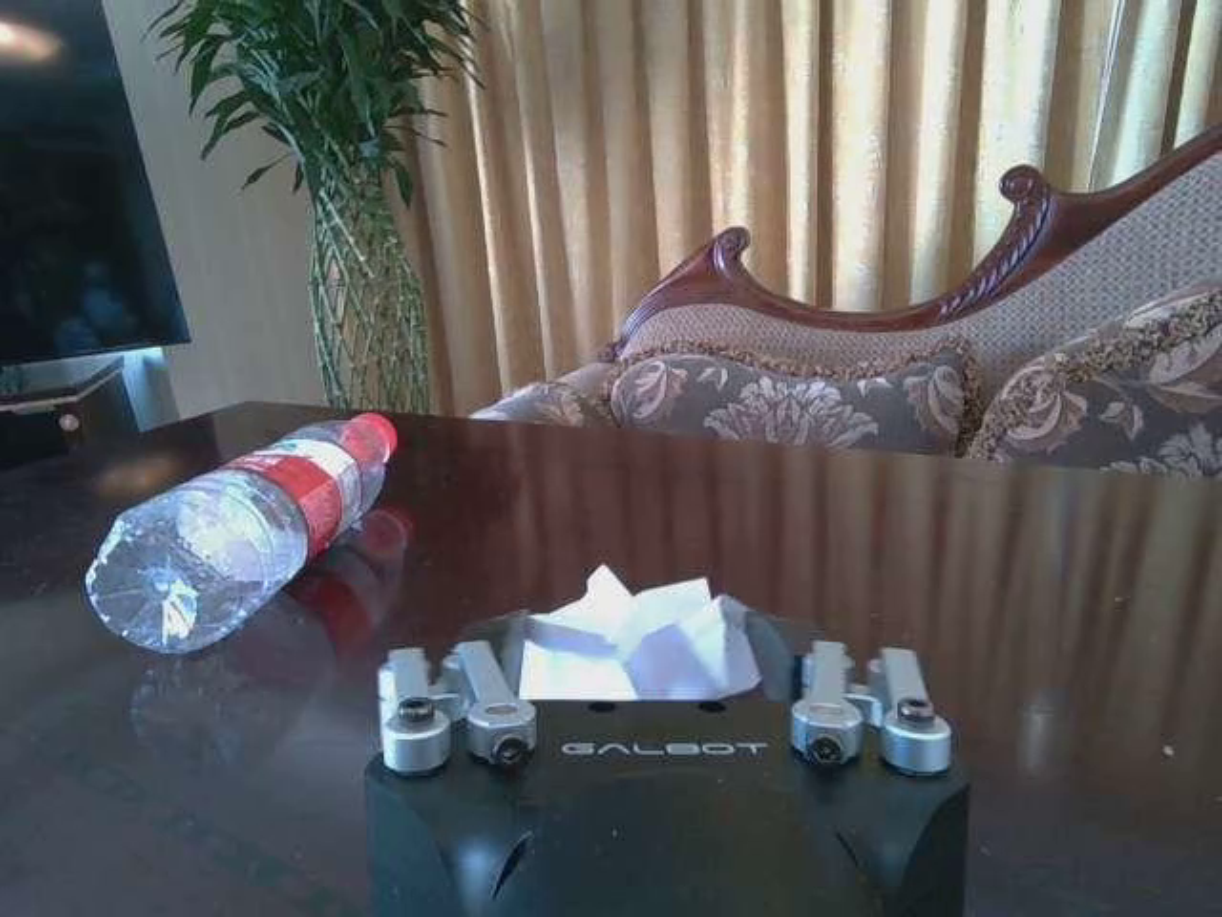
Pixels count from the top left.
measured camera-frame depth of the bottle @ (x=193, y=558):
283 mm
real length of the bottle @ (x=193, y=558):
150 mm
